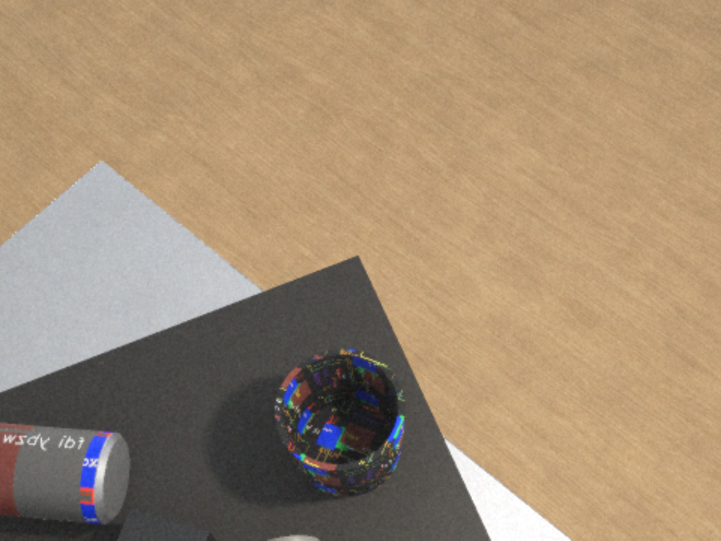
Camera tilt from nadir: 29 degrees
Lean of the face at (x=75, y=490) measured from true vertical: 53 degrees
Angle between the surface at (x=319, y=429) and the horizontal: 0 degrees
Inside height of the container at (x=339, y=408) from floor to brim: 7 centimetres
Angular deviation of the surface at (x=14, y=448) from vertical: 80 degrees
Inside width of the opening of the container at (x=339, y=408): 8 centimetres
